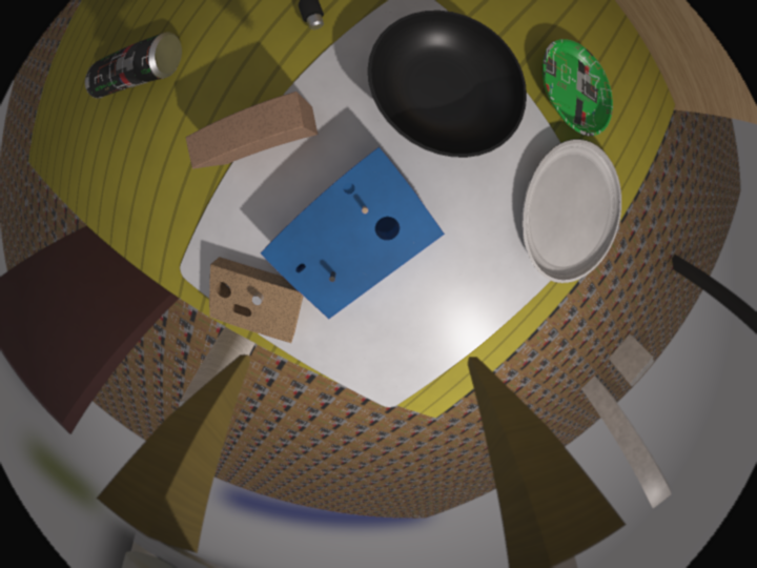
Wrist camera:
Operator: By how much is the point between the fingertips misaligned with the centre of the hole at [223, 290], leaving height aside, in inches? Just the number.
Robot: 6.2
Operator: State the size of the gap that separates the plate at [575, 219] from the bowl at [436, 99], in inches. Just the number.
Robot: 2.3
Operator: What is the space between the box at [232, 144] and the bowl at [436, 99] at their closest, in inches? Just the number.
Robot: 2.0
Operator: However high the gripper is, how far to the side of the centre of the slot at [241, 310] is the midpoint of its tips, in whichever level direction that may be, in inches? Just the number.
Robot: 6.0
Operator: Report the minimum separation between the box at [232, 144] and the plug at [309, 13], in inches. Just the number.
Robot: 3.3
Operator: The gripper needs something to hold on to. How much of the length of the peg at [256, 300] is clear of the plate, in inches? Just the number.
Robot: 0.3
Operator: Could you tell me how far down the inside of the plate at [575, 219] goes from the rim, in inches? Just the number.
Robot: 0.5
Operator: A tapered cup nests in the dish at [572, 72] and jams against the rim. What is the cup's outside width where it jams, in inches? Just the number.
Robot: 4.4
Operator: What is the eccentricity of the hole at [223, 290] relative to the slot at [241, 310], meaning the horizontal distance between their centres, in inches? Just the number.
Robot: 1.2
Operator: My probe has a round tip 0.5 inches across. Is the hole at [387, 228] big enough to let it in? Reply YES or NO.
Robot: YES.
